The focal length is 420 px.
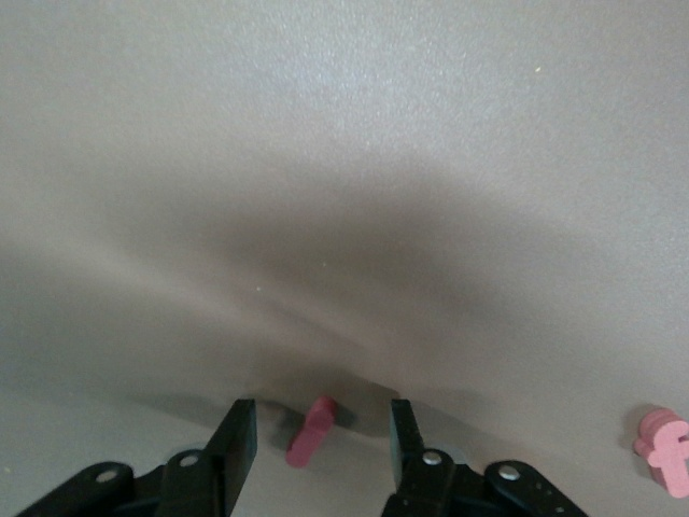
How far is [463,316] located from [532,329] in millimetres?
25

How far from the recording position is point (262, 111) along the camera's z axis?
129mm

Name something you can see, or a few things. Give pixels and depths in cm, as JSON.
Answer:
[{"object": "pinkish letter", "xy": [662, 446], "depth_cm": 14.8}]

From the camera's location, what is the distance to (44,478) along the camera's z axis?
6.58 inches

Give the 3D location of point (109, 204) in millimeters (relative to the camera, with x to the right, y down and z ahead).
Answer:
(-79, -20, 138)

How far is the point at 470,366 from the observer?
149mm

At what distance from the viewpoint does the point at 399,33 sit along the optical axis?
0.12 metres

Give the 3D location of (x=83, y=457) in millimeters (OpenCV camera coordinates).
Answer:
(-105, 77, 164)

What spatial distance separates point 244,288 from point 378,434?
0.245 feet

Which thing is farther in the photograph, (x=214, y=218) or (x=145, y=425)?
(x=145, y=425)

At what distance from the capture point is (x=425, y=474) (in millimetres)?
108

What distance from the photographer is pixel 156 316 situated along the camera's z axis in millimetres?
148

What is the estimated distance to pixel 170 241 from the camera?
14.1cm

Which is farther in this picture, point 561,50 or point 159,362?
point 159,362

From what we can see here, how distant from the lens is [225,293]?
0.14 meters

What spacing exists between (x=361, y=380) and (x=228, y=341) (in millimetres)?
50

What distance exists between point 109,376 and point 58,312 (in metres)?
0.03
